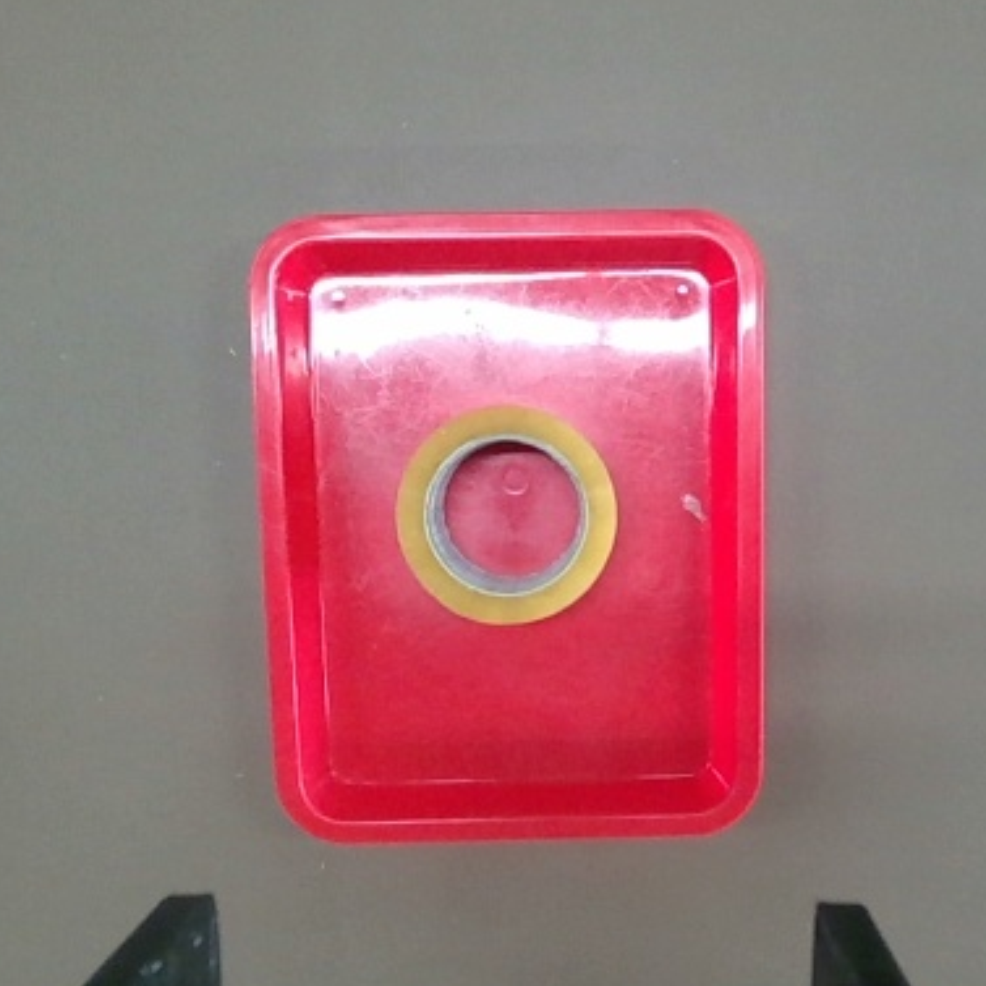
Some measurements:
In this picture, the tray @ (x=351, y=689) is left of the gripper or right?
left
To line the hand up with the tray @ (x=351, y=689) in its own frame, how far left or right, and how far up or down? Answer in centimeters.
left by 12.1; down by 6.1
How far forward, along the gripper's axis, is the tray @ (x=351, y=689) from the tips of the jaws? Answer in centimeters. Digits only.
40.5
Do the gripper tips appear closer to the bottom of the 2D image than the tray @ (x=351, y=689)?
yes
